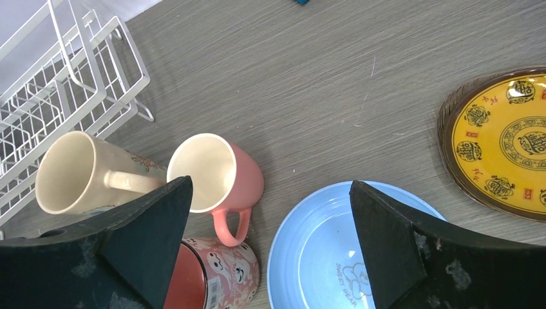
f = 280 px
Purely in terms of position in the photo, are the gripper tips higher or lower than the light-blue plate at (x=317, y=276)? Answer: higher
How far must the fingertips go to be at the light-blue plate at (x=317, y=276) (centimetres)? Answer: about 20.2 cm
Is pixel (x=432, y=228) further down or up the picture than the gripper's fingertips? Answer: down
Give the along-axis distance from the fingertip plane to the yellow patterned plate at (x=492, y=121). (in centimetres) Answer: about 12.6 cm
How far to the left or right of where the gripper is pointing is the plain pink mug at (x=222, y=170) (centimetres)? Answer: left by 6.5 cm
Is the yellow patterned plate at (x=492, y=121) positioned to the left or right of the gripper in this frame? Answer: right
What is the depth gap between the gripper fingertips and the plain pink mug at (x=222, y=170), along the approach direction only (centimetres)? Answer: about 13.4 cm
